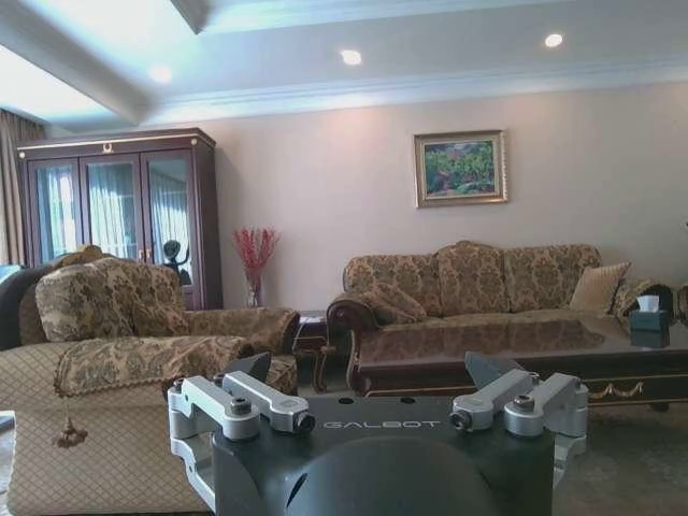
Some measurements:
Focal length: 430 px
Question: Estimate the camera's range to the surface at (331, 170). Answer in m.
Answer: The depth is 3.76 m.

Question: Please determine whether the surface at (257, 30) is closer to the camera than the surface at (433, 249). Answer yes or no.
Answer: yes

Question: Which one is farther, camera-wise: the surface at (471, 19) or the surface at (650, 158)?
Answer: The surface at (650, 158) lies farther out.

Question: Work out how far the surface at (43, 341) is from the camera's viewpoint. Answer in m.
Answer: 1.54 m, roughly.

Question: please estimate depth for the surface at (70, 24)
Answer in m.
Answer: Roughly 2.65 m.

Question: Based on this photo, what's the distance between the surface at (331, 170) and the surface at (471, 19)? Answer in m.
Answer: Straight line: 1.57 m.

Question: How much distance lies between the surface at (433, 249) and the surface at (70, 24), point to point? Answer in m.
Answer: ~3.06 m

